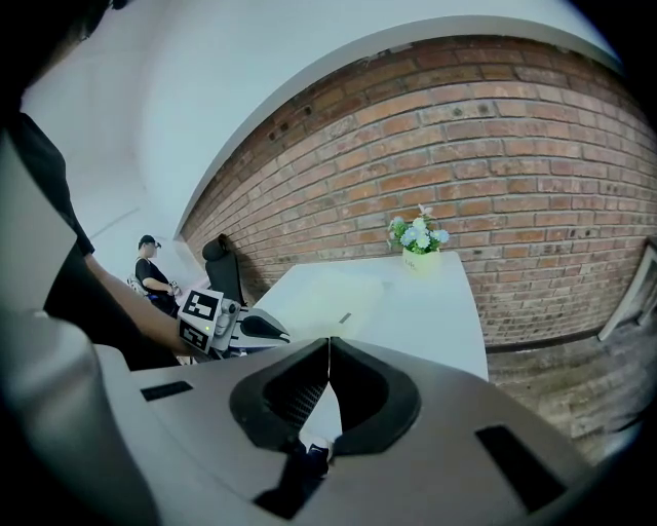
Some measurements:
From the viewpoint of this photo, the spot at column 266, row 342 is 24.3 centimeters away.
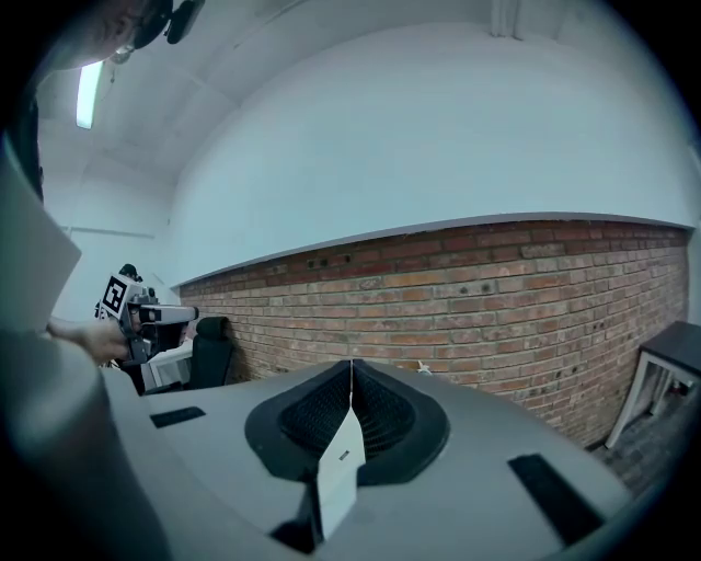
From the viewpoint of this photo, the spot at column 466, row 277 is 55.1 centimeters away.
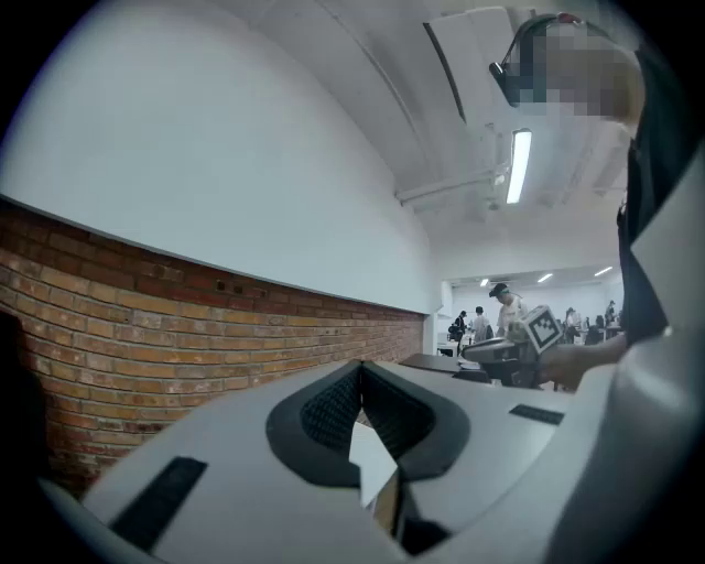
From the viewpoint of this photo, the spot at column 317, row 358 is 96.1 centimeters away.
